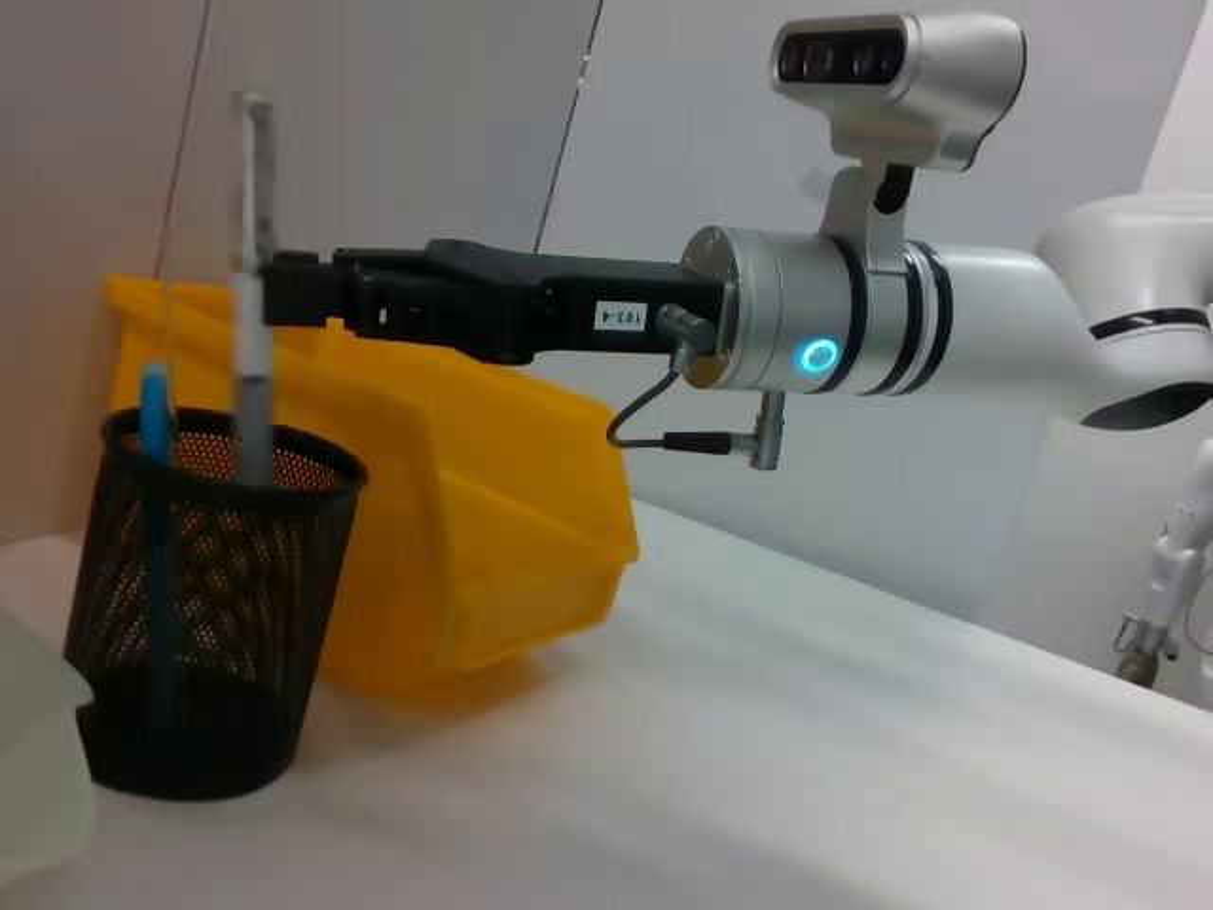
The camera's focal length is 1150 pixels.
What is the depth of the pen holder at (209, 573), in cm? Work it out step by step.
Real size: about 7.5 cm
Edge pixels: (79, 583), (324, 632)
Apparent size = sqrt((324 - 79)^2 + (632 - 583)^2) = 250 px
Depth = focal length * real size / apparent size = 1150 * 7.5 / 250 = 34.5 cm
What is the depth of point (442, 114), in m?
0.696
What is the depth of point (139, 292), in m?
0.491
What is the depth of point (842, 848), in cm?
44.4
